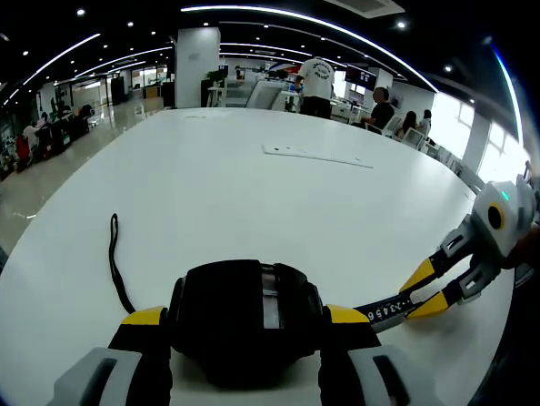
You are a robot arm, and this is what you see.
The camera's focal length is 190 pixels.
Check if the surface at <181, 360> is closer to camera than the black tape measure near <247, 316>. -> no
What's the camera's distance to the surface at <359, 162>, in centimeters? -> 43.7
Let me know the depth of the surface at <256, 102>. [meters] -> 1.258
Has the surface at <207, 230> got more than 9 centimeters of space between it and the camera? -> yes
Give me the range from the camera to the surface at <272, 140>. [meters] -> 0.456
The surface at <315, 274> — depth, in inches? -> 6.9
